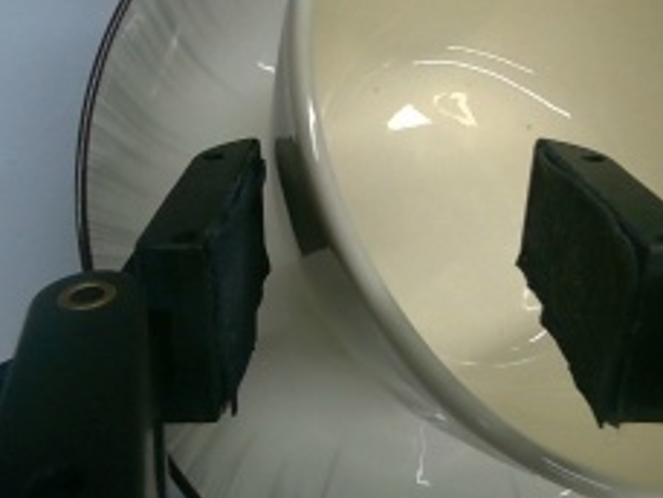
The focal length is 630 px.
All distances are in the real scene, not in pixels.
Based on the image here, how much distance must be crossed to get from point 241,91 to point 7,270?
62 mm

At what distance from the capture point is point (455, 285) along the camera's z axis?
159 mm

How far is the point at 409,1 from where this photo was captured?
0.462 feet

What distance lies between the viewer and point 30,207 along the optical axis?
13.2 cm

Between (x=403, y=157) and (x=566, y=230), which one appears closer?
(x=566, y=230)

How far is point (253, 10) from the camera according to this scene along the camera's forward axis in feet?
0.471

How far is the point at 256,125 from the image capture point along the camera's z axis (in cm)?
14.6

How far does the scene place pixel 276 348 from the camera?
0.448 feet

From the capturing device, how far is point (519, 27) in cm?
15.2

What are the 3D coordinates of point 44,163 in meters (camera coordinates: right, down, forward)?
(-0.061, -0.018, 0.135)

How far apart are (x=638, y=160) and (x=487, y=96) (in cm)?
4.2

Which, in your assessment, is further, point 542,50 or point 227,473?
point 542,50

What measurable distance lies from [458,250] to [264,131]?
0.058 meters

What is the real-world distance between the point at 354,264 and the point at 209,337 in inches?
0.77

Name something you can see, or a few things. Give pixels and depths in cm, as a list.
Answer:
- bowl [609,59]: 15.1 cm
- plate [160,59]: 12.5 cm

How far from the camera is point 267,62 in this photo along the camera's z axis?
0.148 m

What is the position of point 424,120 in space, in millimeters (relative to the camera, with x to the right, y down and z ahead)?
(24, -34, 163)

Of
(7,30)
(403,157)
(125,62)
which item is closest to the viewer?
(125,62)
